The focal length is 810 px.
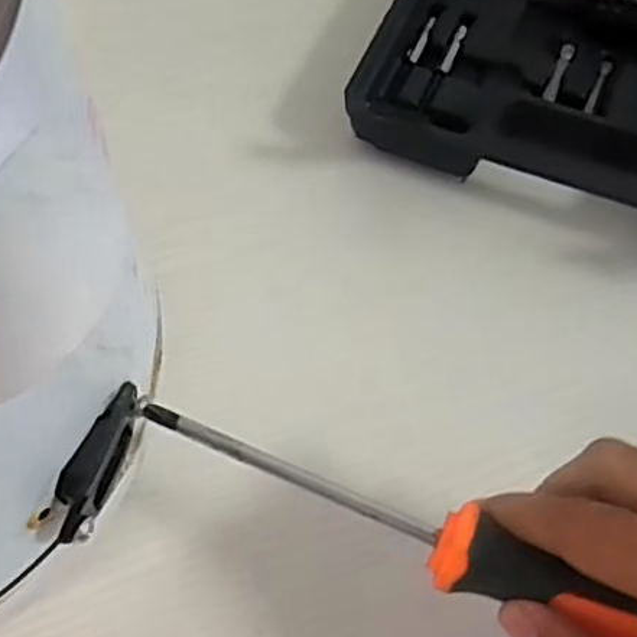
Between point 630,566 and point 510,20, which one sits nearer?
point 630,566

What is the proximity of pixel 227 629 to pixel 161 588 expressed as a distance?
0.027m

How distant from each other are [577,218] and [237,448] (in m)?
0.201

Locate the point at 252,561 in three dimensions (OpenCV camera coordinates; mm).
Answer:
(-23, 84, 278)

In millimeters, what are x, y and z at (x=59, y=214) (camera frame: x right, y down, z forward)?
(-47, -19, 148)

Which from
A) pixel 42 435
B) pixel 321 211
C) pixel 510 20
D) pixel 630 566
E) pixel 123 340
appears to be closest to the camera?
pixel 630 566

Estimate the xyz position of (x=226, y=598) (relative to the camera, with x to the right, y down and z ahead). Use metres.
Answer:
(-0.031, 0.095, 0.274)

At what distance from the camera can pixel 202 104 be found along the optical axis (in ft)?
1.265

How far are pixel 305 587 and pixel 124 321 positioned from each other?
0.361ft

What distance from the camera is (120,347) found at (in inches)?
9.28

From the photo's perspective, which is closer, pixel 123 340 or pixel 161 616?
pixel 123 340

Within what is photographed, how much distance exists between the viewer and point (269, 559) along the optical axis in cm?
27.8

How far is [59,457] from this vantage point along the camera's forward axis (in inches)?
8.71

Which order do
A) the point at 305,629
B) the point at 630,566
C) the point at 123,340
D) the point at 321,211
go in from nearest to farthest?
the point at 630,566 → the point at 123,340 → the point at 305,629 → the point at 321,211

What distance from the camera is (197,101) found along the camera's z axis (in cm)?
38.6

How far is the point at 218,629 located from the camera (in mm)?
269

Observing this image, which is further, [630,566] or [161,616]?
[161,616]

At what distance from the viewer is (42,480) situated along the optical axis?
0.720ft

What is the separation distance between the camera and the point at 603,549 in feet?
0.635

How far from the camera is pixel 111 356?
23.1cm

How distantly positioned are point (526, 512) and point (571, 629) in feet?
0.101

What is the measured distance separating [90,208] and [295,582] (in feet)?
0.550

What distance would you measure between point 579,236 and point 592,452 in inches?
6.34
